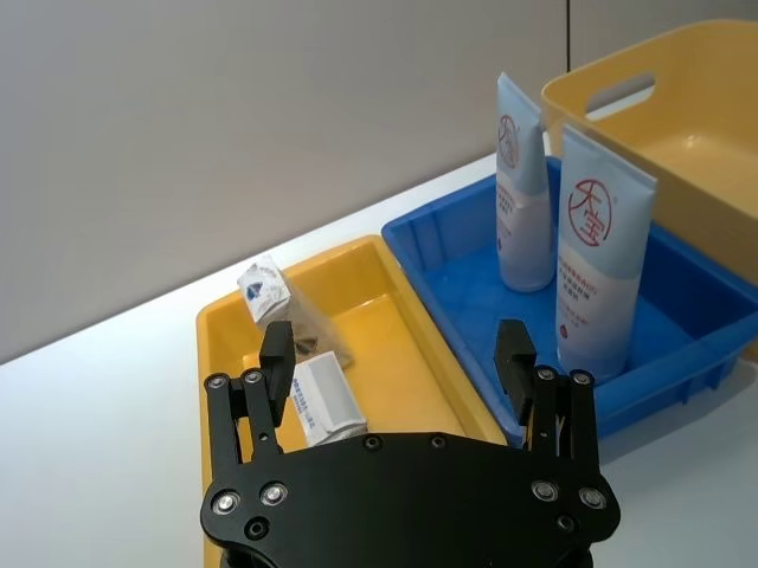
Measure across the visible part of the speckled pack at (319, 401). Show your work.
Physical size: about 3.4 cm
Edge pixels: (296, 409), (350, 391)
Size in pixels = sqrt((350 - 296)^2 + (409 - 391)^2) = 57 px
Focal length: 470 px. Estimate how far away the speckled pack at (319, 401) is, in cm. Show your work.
Depth = focal length * physical size / size in pixels = 470 * 3.4 / 57 = 28.0 cm
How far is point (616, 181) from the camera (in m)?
0.235
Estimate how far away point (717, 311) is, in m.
0.308
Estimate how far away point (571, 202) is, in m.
0.274
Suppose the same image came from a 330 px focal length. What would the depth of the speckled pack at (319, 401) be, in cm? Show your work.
Depth = focal length * physical size / size in pixels = 330 * 3.4 / 57 = 19.7 cm
